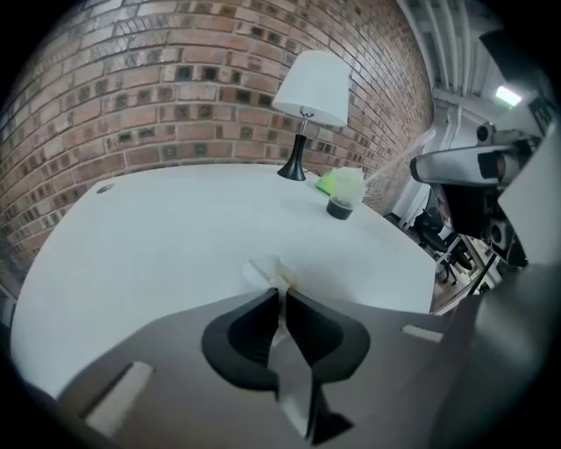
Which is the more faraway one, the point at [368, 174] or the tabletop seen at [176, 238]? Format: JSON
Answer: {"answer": "point at [368, 174]"}
